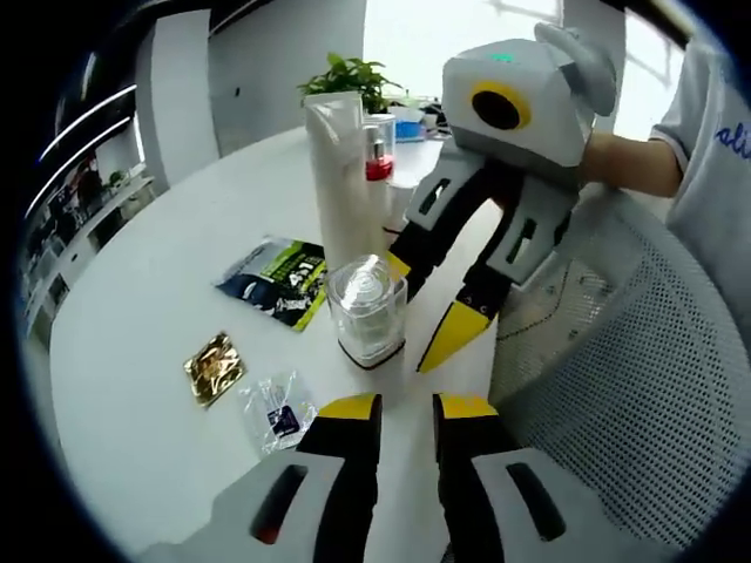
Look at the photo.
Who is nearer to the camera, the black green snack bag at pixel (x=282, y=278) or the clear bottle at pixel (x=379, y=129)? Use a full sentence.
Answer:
Comparing how far the black green snack bag at pixel (x=282, y=278) and the clear bottle at pixel (x=379, y=129) are from the camera, the nearer is the clear bottle.
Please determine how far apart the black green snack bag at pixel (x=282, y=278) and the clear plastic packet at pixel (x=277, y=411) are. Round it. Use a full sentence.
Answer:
The Euclidean distance from the black green snack bag at pixel (x=282, y=278) to the clear plastic packet at pixel (x=277, y=411) measures 6 inches.
